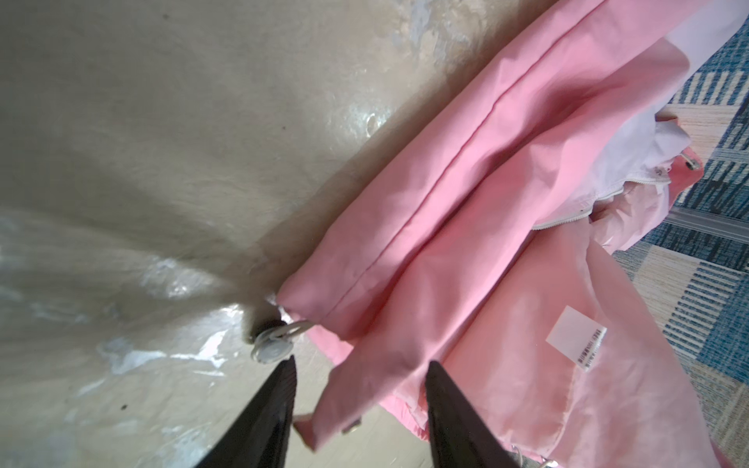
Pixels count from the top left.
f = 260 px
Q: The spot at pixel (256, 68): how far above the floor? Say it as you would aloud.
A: zero inches
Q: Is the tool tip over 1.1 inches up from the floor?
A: yes
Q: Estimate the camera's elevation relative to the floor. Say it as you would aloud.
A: four inches
